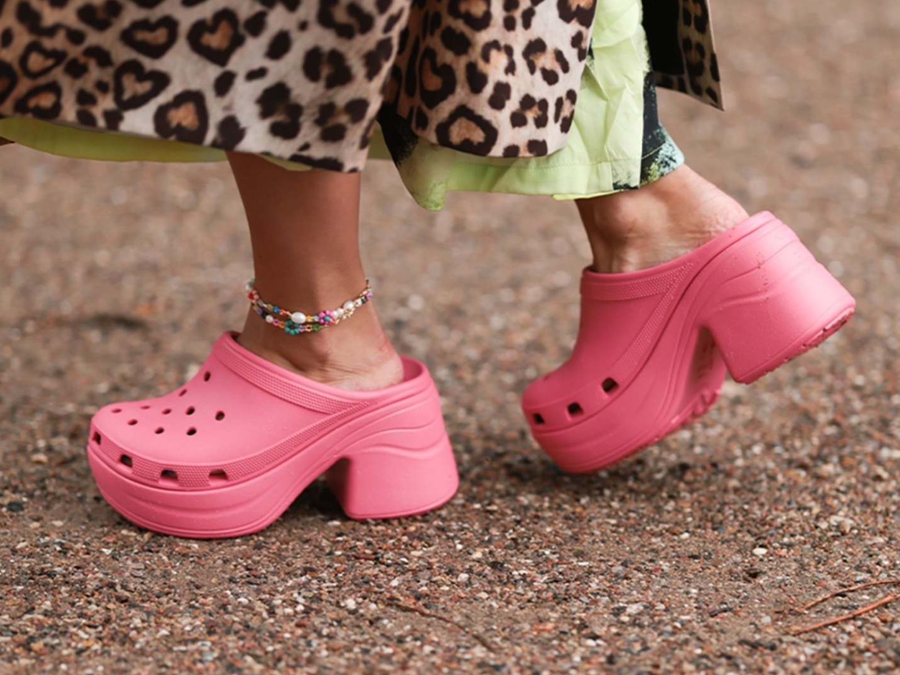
[request] Along the viewing direction, how far away is the point at column 217, row 21?
[A] 225.6 cm
[B] 105.7 cm
[reply] [B] 105.7 cm
[request] the camera and the small twig on ground seen at column 863, row 610 more than 260 cm apart?
[A] Yes
[B] No
[reply] [B] No
[request] How far is the pink clog seen at column 270, row 446 from me, looking through this camera?
[A] 19.4 cm
[B] 35.9 cm
[C] 123.0 cm
[D] 66.5 cm
[reply] [C] 123.0 cm
[request] Farther one, the point at column 306, row 55 or the point at column 670, row 343?
[A] the point at column 670, row 343
[B] the point at column 306, row 55
[reply] [A] the point at column 670, row 343
[request] Distance, the pink clog seen at column 270, row 446 to the small twig on ground seen at column 863, row 610?
[A] 8.6 cm
[B] 41.1 cm
[C] 90.0 cm
[D] 18.8 cm
[reply] [B] 41.1 cm
[request] Find the depth of the point at column 417, row 78.
[A] 59.6 cm
[B] 115.8 cm
[reply] [B] 115.8 cm
[request] I want to know how far the point at column 306, row 55 is from the point at column 670, row 343.
[A] 71.7 cm
[B] 18.3 cm
[C] 9.2 cm
[D] 36.2 cm
[reply] [D] 36.2 cm
